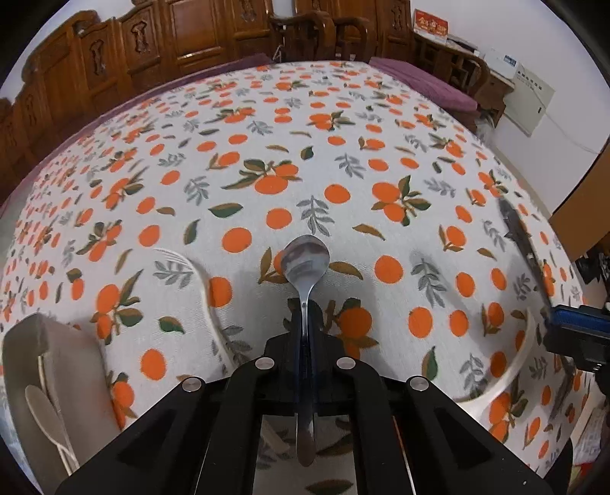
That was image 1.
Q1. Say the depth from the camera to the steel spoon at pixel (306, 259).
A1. around 5.5 inches

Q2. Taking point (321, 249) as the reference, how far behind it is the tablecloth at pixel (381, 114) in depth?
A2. around 4.8 inches

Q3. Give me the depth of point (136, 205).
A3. around 7.0 inches

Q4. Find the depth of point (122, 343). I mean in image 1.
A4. around 4.8 inches

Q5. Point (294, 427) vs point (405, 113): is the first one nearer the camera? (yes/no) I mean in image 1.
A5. yes

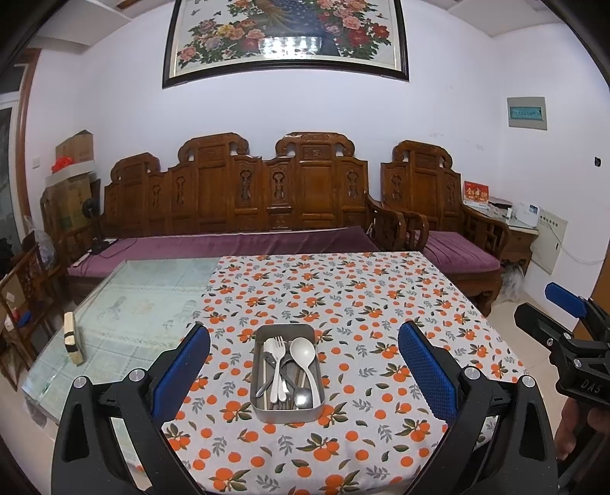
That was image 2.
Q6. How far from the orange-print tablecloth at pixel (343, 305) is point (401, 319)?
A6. around 6.6 inches

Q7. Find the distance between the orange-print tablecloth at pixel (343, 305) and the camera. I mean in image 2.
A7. around 25.1 inches

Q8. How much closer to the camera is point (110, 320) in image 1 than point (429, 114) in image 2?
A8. 47.5 inches

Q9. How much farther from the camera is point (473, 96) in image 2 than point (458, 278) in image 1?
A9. 42.1 inches

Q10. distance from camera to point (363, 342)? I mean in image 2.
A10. around 20.0 inches

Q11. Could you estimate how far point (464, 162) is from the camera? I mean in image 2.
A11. around 57.0 inches

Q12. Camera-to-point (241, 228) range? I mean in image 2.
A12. around 59.7 inches

